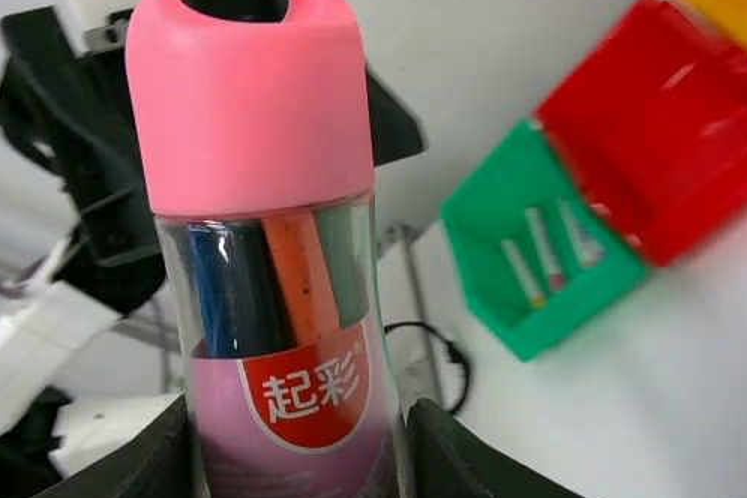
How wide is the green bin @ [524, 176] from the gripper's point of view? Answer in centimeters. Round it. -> 12
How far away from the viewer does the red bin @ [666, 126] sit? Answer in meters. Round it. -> 0.48
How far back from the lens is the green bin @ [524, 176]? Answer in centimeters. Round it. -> 55
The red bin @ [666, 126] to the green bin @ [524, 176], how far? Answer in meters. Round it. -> 0.12
